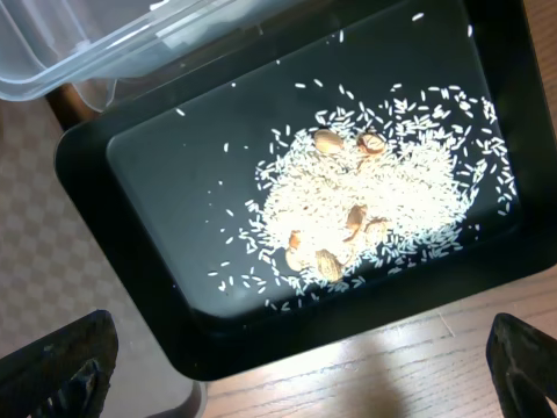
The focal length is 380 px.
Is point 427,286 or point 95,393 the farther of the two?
point 427,286

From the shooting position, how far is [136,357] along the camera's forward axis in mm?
308

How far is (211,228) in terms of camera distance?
270 millimetres

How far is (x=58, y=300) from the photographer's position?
29.9 cm

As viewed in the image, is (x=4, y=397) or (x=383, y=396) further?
(x=383, y=396)

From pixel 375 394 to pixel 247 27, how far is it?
0.952 ft

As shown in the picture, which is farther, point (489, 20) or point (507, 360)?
point (489, 20)

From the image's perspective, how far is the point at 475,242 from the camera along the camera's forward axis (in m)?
0.26

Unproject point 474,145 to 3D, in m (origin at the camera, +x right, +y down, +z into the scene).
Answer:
(0.127, -0.041, 0.237)

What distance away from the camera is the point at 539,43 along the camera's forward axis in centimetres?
21.8

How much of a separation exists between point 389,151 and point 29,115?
241 mm

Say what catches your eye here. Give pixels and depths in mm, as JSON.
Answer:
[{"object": "black bin", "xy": [138, 232], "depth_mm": 272}]

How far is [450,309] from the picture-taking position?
0.28 metres

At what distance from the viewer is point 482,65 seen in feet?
0.73

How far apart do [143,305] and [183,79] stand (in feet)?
0.48

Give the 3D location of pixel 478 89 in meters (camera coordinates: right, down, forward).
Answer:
(0.125, -0.074, 0.227)

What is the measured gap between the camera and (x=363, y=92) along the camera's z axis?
0.23 meters

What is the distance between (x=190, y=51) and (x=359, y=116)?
0.368 ft
